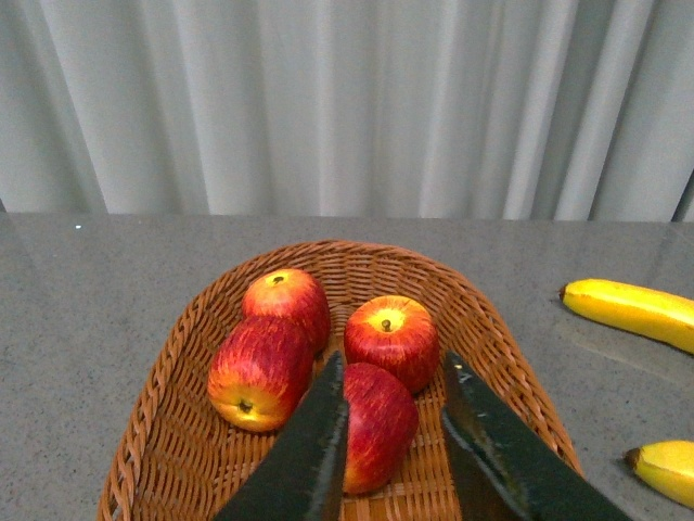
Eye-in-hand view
[request] what depth is the oval woven wicker basket near (x=164, y=380) at
I need it in centimetres. Round it. Don't use digits.
[reply] twenty-seven centimetres
[request] Could you work out the distance between the oval woven wicker basket near (x=164, y=380) and the spot at pixel (x=370, y=105) in centimetres? Round it. Don't use digits.
[reply] forty-three centimetres
[request] Tell me how far into the scene the spot at pixel (x=666, y=205) sits, measured from the camera. I need it in centimetres. Round it. Don't use digits.
[reply] fifty-nine centimetres
[request] How far away does the spot at pixel (x=272, y=413) sit from the point where this was shot in centimetres? Round it. Don't use digits.
[reply] twenty-seven centimetres
[request] Estimate how far from the lens the spot at pixel (x=405, y=215) is. I need it in centimetres. Round it. Don't use digits.
[reply] sixty-four centimetres
